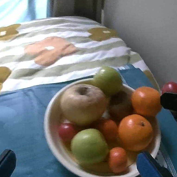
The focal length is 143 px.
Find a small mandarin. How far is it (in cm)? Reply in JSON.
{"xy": [118, 159], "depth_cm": 17.9}
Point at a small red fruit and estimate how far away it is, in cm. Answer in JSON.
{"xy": [66, 131], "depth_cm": 21.0}
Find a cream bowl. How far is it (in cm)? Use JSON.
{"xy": [52, 140], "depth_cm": 20.1}
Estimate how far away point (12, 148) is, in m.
0.217
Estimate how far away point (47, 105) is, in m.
0.275
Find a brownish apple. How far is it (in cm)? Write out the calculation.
Location: (83, 104)
Opposite edges: (64, 91), (101, 117)
Size in pixels = √((101 - 64)² + (117 - 91)²) = 45 px
True size ≈ 6.8 cm
Distance from the camera = focal length × true size / size in pixels = 143 × 6.8 / 45 = 21.6 cm
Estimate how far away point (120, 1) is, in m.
0.867
